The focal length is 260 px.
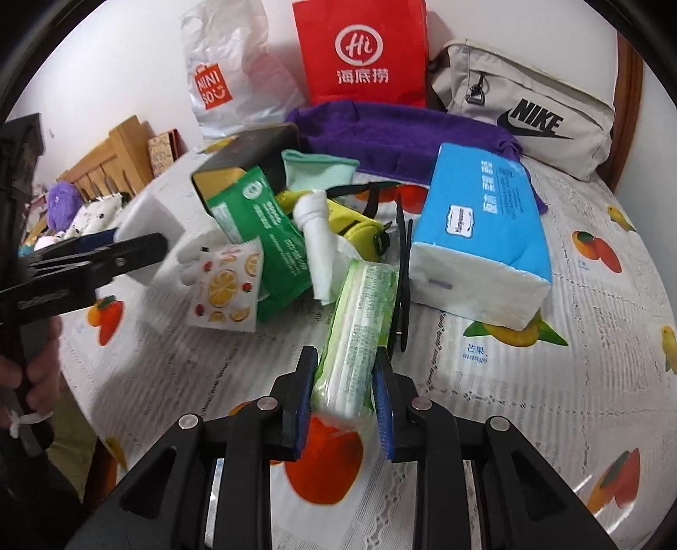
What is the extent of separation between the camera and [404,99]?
375 millimetres

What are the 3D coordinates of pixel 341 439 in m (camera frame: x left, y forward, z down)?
(0.001, 0.124, 0.082)

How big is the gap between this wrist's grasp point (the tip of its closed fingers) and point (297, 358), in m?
0.04

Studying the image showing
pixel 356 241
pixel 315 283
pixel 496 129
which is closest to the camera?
pixel 315 283

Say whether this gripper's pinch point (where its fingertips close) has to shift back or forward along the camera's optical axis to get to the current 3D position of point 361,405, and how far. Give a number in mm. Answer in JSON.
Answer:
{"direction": "back", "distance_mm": 41}

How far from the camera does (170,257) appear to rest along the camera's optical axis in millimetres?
229

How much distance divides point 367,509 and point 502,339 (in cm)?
13.3

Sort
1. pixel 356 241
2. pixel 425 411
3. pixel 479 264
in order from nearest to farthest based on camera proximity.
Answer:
1. pixel 425 411
2. pixel 479 264
3. pixel 356 241

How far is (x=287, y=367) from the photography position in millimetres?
153

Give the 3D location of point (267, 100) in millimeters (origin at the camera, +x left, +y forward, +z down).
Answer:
(145, 386, -356)

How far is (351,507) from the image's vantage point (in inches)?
3.91

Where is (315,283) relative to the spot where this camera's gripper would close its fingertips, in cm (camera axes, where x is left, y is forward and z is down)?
(1.7, 1.6, -3.9)

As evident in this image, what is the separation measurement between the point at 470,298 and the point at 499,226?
4.7 cm

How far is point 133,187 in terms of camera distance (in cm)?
73.5

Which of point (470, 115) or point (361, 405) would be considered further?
point (470, 115)

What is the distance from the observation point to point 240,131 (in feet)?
1.45

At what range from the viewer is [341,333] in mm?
105

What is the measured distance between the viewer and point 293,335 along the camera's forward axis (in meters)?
0.17

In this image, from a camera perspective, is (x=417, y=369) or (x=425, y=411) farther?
(x=417, y=369)

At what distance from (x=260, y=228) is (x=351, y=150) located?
0.16 meters

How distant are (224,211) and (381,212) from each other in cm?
14.1

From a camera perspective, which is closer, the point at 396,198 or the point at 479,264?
the point at 479,264

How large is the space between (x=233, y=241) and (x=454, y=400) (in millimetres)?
181

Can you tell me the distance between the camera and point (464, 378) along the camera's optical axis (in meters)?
0.14

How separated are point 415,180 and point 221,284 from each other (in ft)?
0.73

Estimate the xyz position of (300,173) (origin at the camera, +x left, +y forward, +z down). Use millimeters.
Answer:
(41, 227, -107)

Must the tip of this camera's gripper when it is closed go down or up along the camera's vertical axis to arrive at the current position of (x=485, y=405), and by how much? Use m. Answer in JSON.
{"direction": "down", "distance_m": 0.032}
